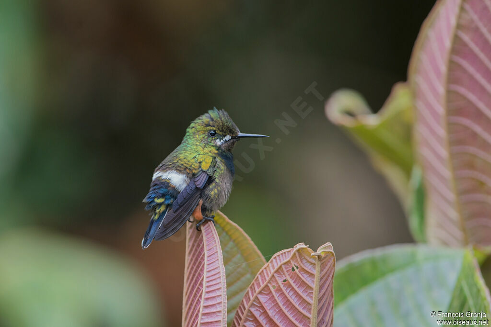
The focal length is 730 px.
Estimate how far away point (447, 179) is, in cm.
36.7
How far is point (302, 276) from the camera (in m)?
0.270
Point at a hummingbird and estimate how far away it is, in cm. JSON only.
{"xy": [193, 176], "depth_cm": 29.4}
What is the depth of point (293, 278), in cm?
27.2
